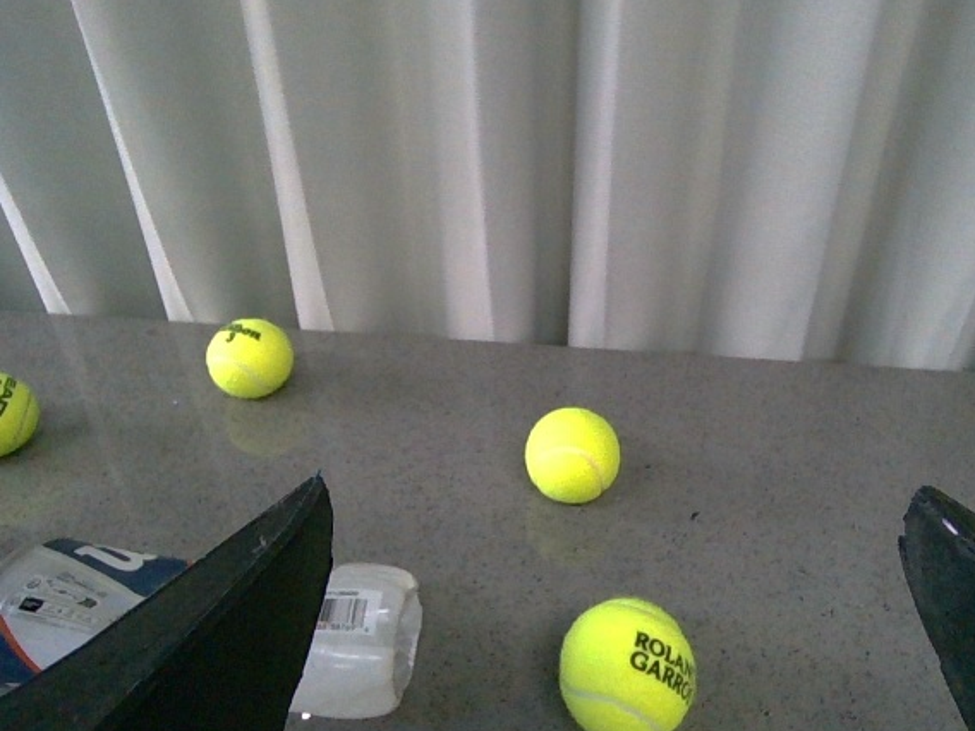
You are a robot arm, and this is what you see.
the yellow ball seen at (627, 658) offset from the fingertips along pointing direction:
12.8 cm
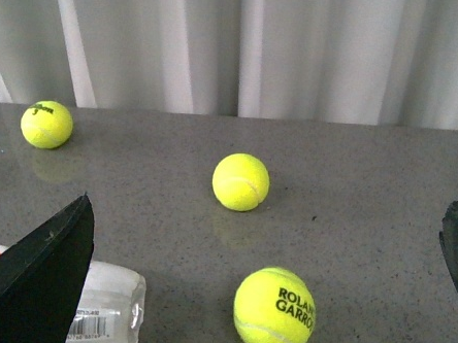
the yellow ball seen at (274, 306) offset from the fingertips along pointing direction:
12.7 cm
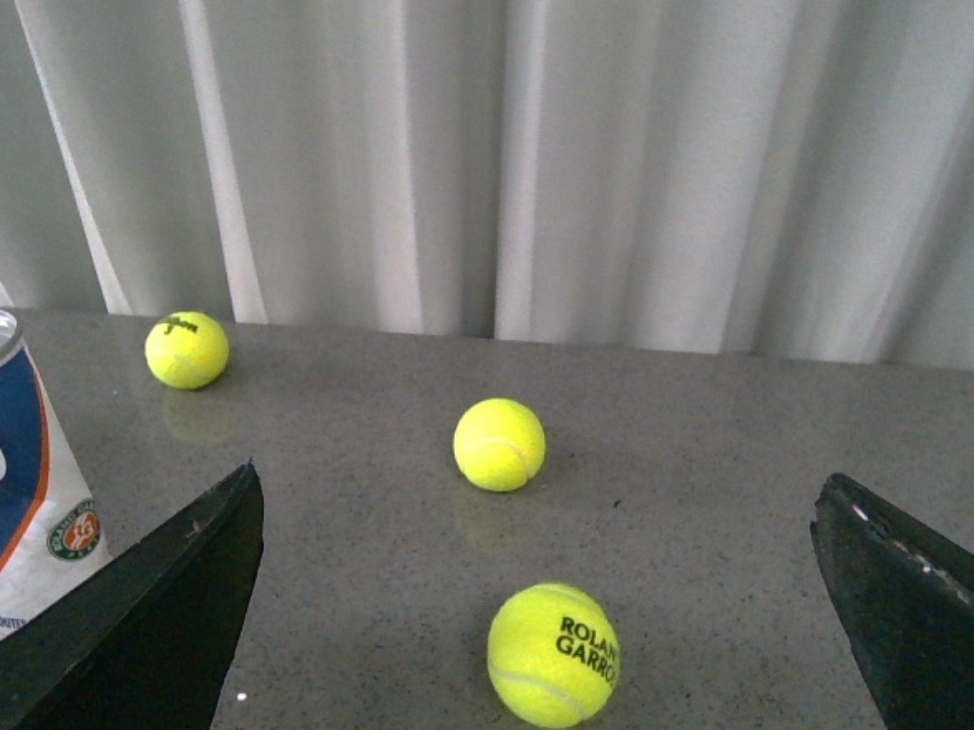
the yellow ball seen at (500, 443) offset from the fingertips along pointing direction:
28.7 cm
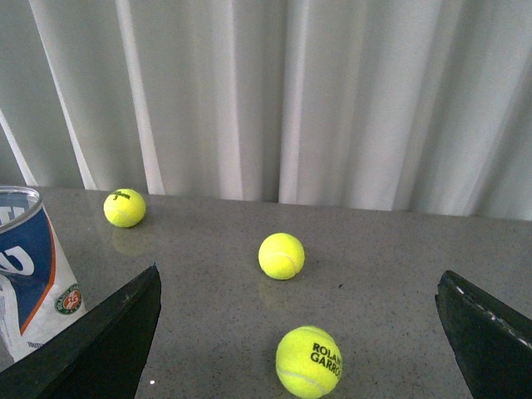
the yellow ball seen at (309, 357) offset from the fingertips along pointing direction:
12.3 cm
